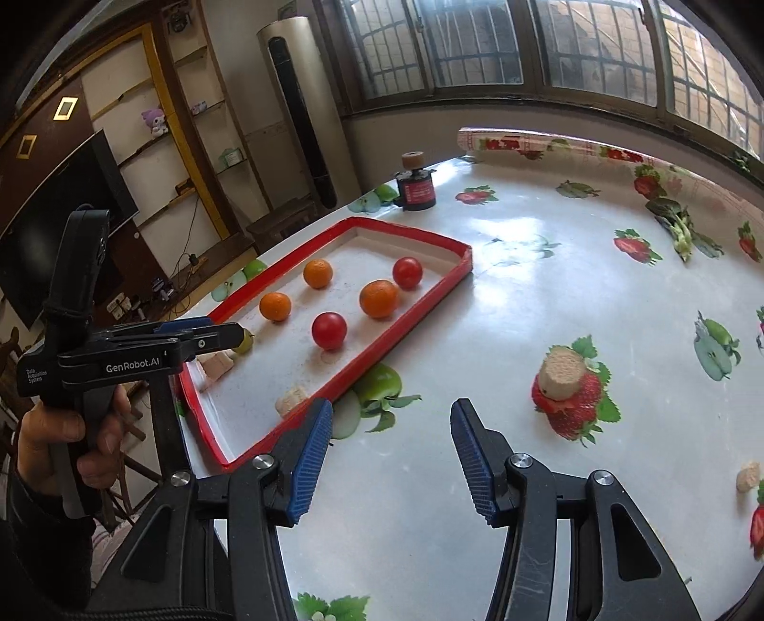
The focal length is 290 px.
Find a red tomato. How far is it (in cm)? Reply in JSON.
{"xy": [330, 328], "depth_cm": 25.0}
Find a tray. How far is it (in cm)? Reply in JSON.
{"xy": [239, 423], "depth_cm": 22.6}
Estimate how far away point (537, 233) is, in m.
0.331
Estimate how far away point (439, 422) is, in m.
0.197
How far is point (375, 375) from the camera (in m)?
0.237
